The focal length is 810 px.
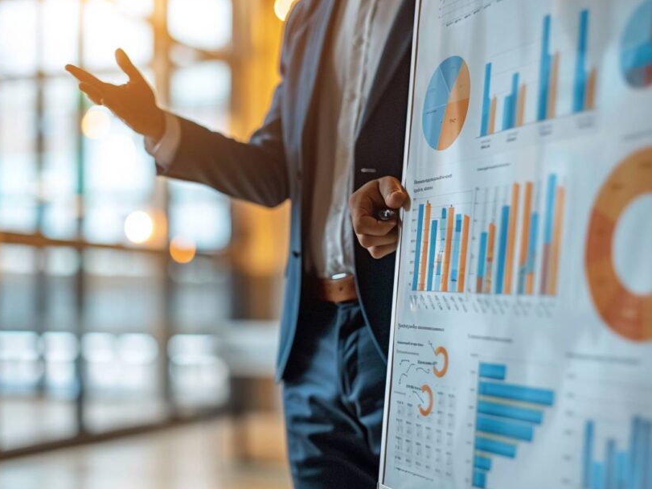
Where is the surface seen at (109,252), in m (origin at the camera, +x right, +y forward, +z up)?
(-1.44, 5.35, -0.06)

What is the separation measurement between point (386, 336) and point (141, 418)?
473 centimetres

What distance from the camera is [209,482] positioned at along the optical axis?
13.1 ft

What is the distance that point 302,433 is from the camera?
138cm

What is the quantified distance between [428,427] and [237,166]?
2.23 feet

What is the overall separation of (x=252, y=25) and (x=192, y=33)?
0.59 meters

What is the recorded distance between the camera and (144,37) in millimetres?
5815

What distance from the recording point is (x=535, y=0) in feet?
2.97

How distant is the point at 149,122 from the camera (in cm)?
139

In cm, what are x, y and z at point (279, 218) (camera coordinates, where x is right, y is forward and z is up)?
(-38, 653, 21)

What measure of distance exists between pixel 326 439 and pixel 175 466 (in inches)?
129

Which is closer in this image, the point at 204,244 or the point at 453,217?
the point at 453,217

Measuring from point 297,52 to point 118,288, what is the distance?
4311mm

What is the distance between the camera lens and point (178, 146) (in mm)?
1436

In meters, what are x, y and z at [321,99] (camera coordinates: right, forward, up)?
(-0.01, 1.42, 0.26)

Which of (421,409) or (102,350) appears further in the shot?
(102,350)

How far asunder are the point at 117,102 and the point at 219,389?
5.30 metres

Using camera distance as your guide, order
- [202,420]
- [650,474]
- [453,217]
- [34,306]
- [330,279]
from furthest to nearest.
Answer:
[202,420] → [34,306] → [330,279] → [453,217] → [650,474]

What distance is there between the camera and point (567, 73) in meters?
0.84

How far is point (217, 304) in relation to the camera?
6522mm

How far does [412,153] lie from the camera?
3.71ft

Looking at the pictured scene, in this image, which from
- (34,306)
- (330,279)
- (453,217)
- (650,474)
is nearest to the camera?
(650,474)

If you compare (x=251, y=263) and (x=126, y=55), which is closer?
(x=126, y=55)
